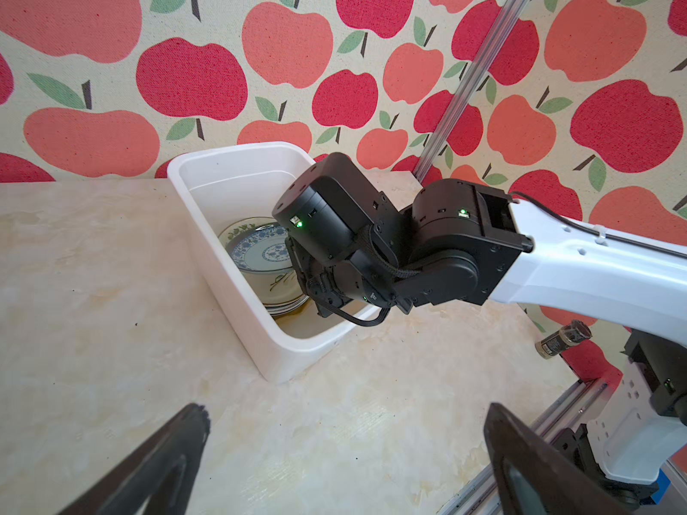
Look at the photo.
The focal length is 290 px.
<question>For pixel (x=665, y=253) and pixel (x=480, y=343), which is farther from the camera?</question>
<answer>Pixel (x=480, y=343).</answer>
<question>what is distance of pixel (x=638, y=111) to the camera
(Unit: centimetres)</question>
<answer>Approximately 55.6 cm.</answer>
<question>Which of pixel (x=362, y=292) and pixel (x=447, y=235) is at the greater distance from the camera?</question>
<answer>Pixel (x=362, y=292).</answer>
<question>Estimate how far from the lens pixel (x=43, y=406) is. (Unit: centimetres)</question>
<answer>Approximately 34.3 cm.</answer>
<question>What's the distance between pixel (x=362, y=292) and pixel (x=366, y=234)? (Unit: centimetres)</question>
<answer>Approximately 5.0 cm.</answer>
